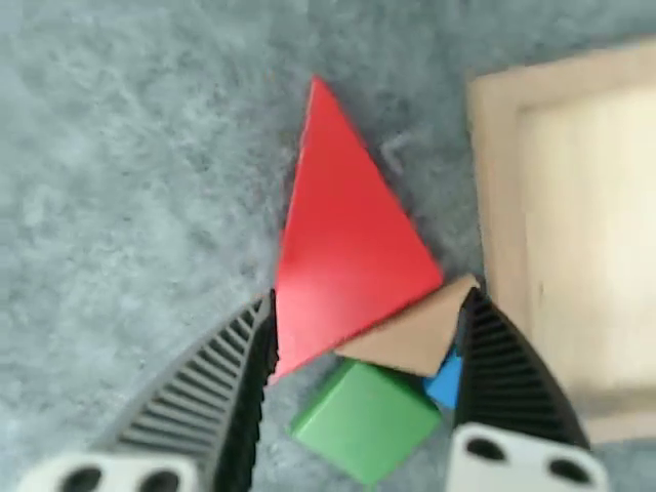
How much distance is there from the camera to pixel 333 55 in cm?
13.1

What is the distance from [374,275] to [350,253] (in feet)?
0.034

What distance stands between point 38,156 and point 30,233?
24mm

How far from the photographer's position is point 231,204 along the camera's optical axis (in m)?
0.141

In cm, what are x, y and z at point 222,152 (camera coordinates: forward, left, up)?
(13.7, 2.8, 2.7)

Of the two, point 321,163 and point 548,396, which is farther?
point 321,163

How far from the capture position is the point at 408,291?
0.145 meters

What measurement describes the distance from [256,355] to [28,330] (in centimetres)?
9.4

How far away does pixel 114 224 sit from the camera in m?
0.142

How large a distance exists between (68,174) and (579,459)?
0.464 feet

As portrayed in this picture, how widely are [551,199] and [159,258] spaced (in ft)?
0.403

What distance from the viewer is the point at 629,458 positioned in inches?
6.59

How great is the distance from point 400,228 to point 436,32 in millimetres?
56

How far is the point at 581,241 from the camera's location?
0.150 metres

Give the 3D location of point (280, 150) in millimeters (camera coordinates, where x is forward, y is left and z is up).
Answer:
(138, 11, 27)

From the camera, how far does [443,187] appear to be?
144 millimetres

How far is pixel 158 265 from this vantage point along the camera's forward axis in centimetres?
14.4

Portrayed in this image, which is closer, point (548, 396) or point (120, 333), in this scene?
point (548, 396)

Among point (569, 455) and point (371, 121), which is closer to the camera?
point (569, 455)

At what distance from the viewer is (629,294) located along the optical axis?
15.5cm

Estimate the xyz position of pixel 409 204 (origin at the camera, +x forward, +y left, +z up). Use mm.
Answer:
(145, -29, 12)
